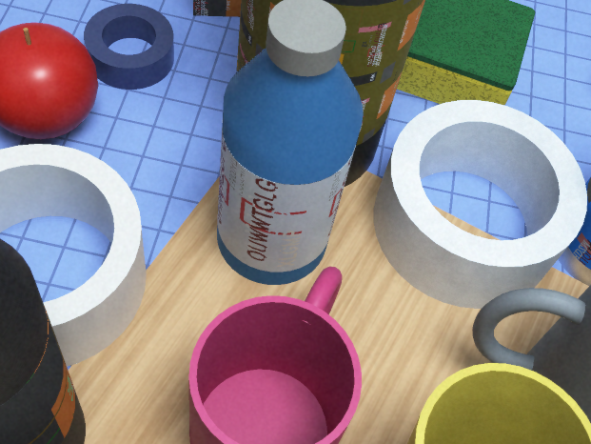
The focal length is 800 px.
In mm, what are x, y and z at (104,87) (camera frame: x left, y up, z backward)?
(116, 82, -488)

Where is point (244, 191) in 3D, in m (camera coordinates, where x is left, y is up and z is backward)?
(0.023, 0.014, -0.364)

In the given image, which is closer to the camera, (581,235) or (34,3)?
(581,235)

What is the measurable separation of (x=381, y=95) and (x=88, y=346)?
0.621 ft

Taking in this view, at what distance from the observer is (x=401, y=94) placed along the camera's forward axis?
1.677 feet

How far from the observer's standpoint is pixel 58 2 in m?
0.520

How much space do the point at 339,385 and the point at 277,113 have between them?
0.121 metres

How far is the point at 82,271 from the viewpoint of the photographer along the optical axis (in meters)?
0.423

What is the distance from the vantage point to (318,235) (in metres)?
0.399

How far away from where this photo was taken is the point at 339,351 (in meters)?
0.338

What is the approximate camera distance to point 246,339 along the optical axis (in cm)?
36.3

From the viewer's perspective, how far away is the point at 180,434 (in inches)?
15.03

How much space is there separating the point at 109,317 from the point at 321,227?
110 millimetres

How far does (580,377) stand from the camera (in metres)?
0.338

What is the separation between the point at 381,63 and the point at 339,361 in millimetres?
141

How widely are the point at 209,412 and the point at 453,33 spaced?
0.271 m

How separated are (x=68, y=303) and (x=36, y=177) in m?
0.079

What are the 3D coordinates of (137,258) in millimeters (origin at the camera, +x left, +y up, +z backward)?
(75, -17, -380)

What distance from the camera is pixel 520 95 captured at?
522 mm
